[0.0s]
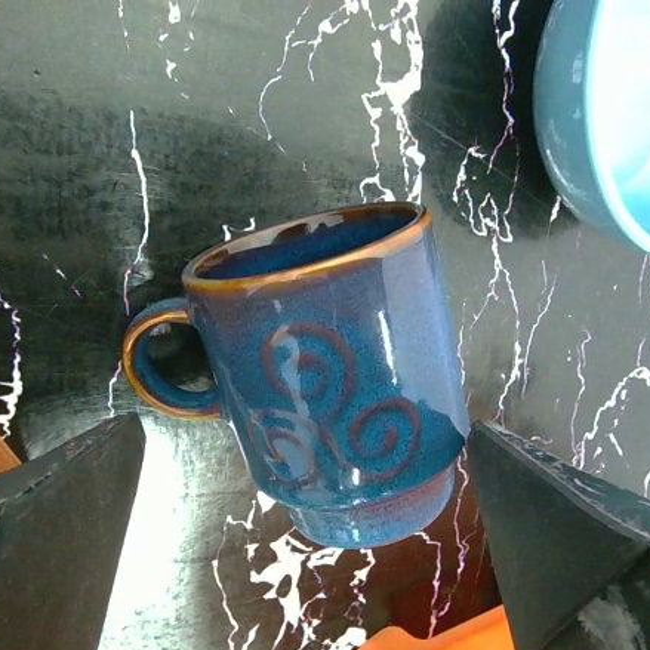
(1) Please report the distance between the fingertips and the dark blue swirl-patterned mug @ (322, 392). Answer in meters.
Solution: 0.028 m.
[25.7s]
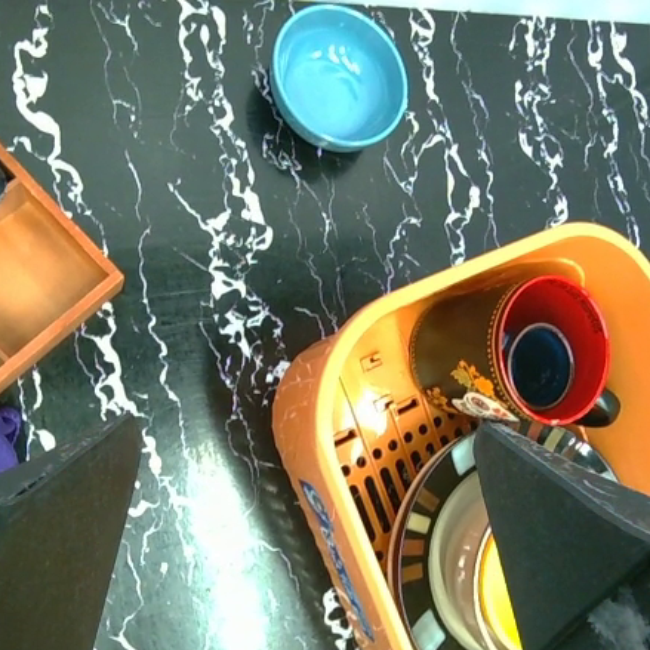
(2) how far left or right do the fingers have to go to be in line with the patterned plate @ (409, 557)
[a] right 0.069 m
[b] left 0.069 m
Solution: [a]
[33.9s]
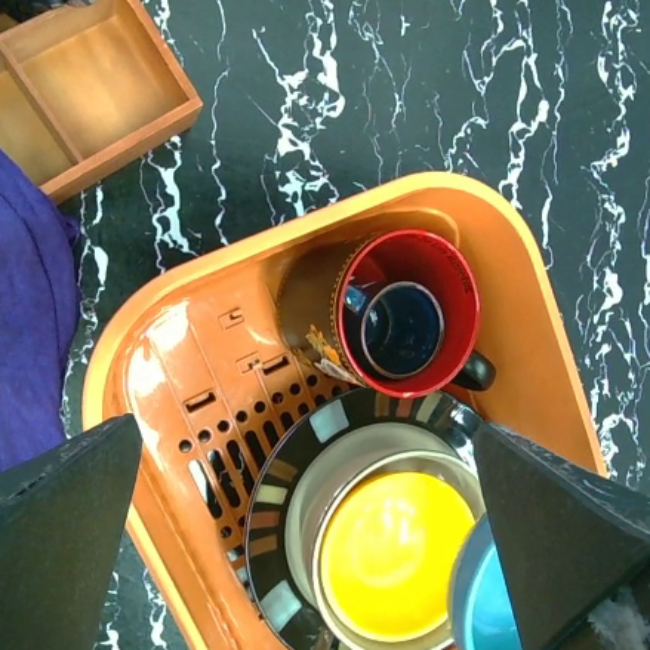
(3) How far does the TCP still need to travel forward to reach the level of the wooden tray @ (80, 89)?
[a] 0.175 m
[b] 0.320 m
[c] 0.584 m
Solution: [b]
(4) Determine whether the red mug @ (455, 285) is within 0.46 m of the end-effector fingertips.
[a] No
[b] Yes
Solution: [b]
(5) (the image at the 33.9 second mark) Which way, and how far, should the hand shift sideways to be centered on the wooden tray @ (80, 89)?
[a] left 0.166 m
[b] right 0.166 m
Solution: [a]
